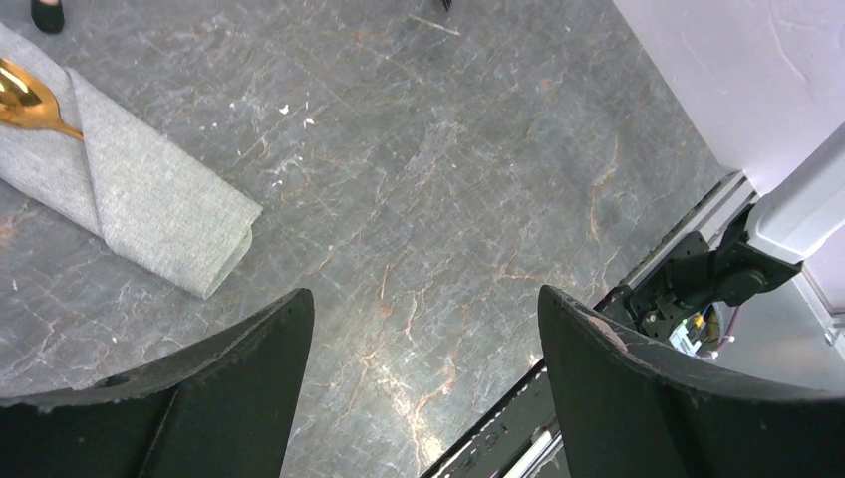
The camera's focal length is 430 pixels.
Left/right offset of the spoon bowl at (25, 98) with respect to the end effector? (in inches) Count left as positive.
+11.1
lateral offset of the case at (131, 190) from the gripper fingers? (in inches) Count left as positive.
+8.6
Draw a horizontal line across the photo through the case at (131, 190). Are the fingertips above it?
no
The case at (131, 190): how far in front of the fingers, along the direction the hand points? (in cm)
15.0
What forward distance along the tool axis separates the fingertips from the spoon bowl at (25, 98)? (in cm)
19.1
